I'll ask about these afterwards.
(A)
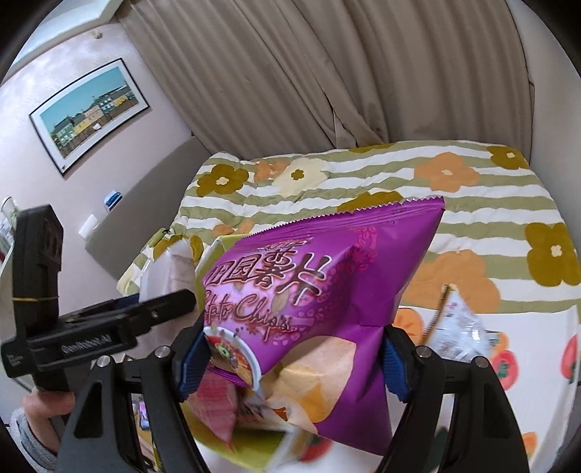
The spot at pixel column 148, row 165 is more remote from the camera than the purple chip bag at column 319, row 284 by 1030mm.
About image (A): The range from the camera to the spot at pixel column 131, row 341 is 104mm.
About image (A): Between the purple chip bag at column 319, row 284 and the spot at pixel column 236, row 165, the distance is 1304mm.
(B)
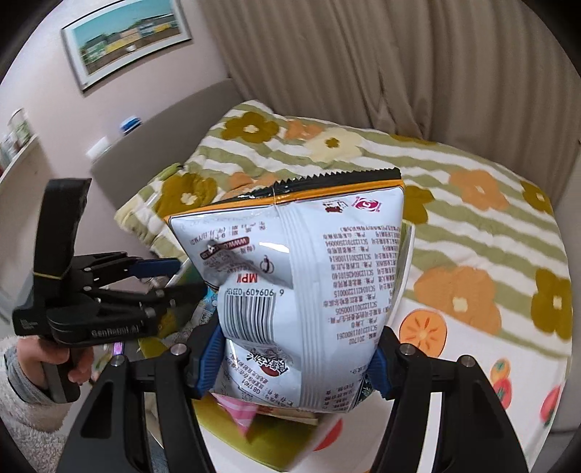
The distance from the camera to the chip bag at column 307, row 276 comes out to 75mm.
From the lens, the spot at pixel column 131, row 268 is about 185mm away.
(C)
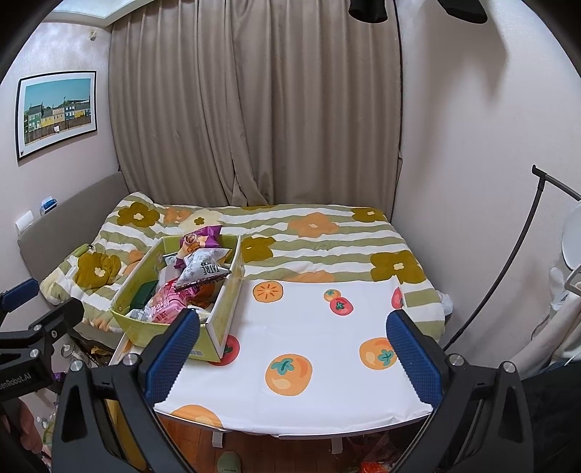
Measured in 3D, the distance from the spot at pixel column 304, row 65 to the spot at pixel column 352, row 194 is 984mm.
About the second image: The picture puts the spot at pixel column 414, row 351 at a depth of 70mm.
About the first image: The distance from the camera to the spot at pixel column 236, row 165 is 1233mm.
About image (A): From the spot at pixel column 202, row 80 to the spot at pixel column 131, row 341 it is 1500mm.
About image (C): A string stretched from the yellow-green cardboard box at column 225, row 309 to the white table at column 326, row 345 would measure 219mm.
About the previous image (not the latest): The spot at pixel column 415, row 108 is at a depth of 814mm.
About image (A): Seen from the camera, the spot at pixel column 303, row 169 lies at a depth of 1021mm.
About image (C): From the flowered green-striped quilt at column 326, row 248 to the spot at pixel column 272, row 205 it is 548mm.
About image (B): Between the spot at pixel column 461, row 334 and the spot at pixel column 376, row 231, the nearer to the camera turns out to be the spot at pixel column 376, row 231.
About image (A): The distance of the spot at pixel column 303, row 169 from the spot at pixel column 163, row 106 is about 1130mm.
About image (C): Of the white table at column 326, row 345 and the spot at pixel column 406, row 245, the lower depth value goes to the white table at column 326, row 345.
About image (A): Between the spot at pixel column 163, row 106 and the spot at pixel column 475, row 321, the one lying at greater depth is the spot at pixel column 163, row 106.
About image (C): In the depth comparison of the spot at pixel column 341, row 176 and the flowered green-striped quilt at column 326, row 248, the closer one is the flowered green-striped quilt at column 326, row 248.
